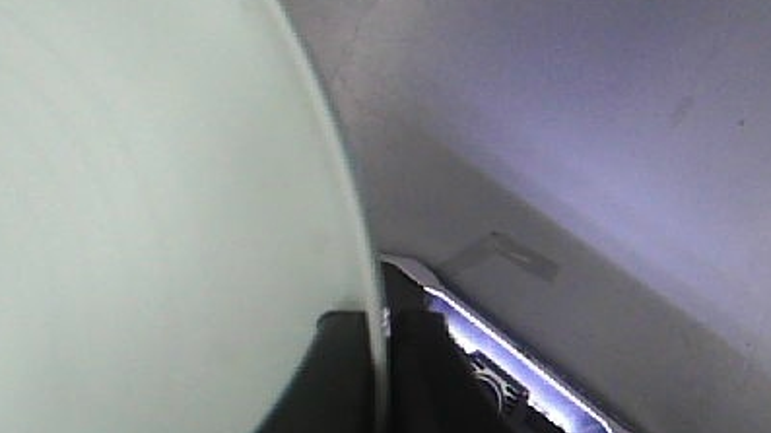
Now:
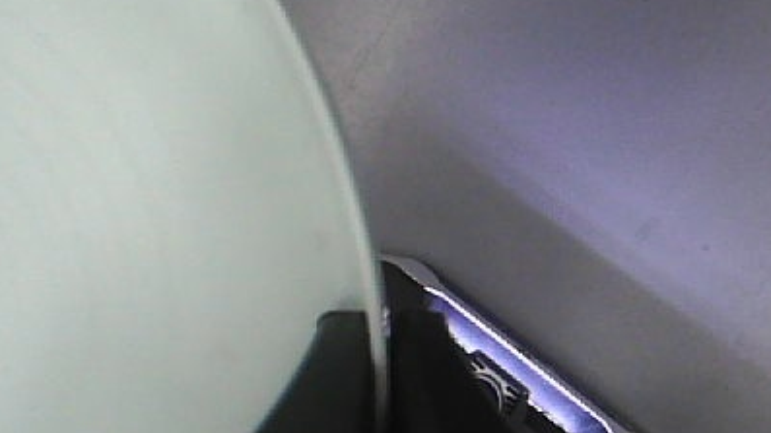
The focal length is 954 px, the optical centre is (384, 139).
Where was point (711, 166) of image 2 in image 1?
[736, 40]
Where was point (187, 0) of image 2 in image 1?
moved
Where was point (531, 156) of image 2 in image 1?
[556, 51]
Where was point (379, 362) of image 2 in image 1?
on the gripper
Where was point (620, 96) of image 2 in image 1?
out of view
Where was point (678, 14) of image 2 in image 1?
out of view
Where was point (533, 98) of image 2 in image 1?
out of view
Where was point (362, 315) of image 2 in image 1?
on the gripper
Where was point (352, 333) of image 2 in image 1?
on the gripper
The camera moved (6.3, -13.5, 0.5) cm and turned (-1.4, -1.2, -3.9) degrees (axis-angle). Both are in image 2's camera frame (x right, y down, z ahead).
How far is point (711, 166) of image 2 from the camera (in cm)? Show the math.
Same point in image 1: (736, 40)
Lens distortion: small
With the camera's turn undone = (736, 40) rotated by (1.4, 1.2, 3.9) degrees = (767, 41)
Disparity in y = 41 - 166 = -125 px
Pixels from centre = 41 - 139 = -98 px
Depth = (focal length * move down - pixels from centre * move ahead) / disparity = (954 * (-13.5) - (-98) * 0.5) / (-125) = (-12879 - (-49)) / (-125) = -12830 / (-125) = 102.6 cm
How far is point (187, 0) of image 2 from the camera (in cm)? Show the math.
Same point in image 1: it moved, so can't triangulate
Depth ≈ 13.3 cm
